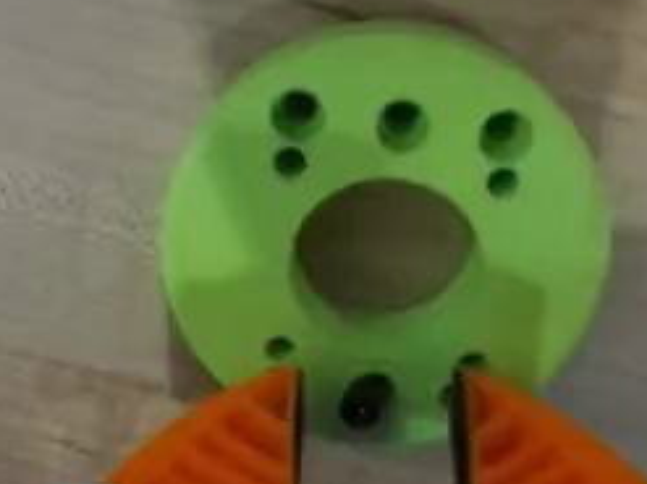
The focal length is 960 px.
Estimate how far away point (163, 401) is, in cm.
22.6
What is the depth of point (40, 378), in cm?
22.2
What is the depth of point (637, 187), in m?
0.204
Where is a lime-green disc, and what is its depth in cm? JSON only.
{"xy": [383, 100], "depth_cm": 17.3}
